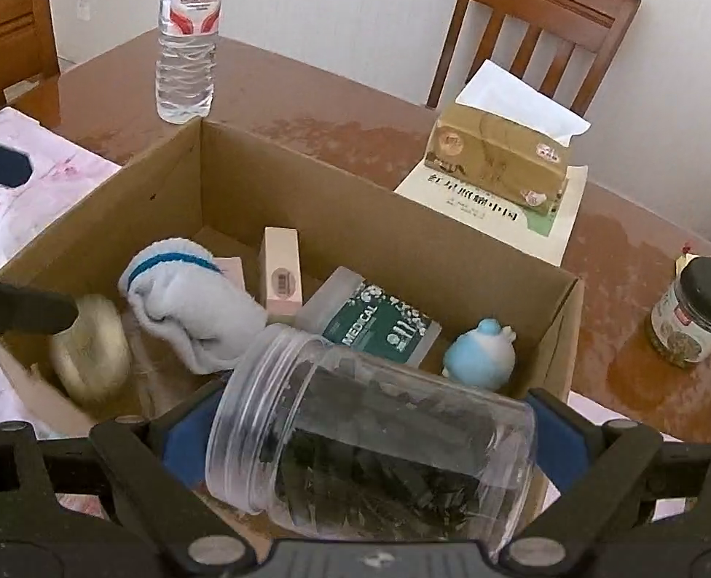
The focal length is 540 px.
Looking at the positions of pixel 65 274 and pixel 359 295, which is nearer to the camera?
pixel 65 274

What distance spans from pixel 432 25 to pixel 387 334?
1.10m

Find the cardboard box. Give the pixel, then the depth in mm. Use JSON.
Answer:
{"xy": [383, 224], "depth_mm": 358}

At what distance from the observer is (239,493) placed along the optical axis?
0.374 feet

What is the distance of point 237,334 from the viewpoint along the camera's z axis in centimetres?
30.3

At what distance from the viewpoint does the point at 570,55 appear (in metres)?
1.06

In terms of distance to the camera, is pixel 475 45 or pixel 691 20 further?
pixel 475 45

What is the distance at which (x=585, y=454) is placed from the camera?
0.09 meters

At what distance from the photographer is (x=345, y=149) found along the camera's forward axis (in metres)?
0.56

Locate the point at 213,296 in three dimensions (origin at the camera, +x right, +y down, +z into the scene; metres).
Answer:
(-0.079, 0.004, 0.296)

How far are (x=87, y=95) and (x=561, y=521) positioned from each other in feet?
2.15

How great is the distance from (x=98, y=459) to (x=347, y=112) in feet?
1.89

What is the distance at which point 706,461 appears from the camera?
2.96 inches

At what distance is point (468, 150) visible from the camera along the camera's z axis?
1.601ft

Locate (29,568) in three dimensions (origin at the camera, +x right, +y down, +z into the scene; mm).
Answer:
(-37, 31, 47)

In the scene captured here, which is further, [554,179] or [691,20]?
[691,20]

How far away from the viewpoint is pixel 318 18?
1331mm

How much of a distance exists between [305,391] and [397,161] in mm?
471

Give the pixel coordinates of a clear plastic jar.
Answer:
[375, 461]
